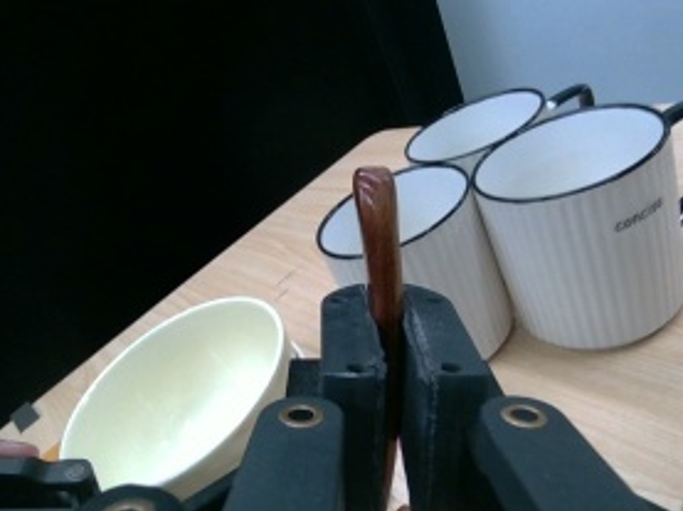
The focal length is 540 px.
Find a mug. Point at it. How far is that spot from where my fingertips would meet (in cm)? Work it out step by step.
Where the fingertips would meet: pixel (378, 327), depth: about 11.2 cm
Mug: pixel (538, 174), depth: about 28.7 cm
Forward = object depth - fingertip depth = 28.7 - 11.2 = 17.5 cm
Right of the fingertips: about 10.0 cm
Down from the fingertips: about -7.2 cm
Straight-line distance = sqrt(forward^2 + right^2 + down^2) = sqrt(17.5^2 + 10.0^2 + (-7.2)^2) = 21.4 cm
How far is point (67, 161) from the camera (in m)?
1.215
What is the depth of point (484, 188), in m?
0.269
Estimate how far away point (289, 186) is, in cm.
161.3
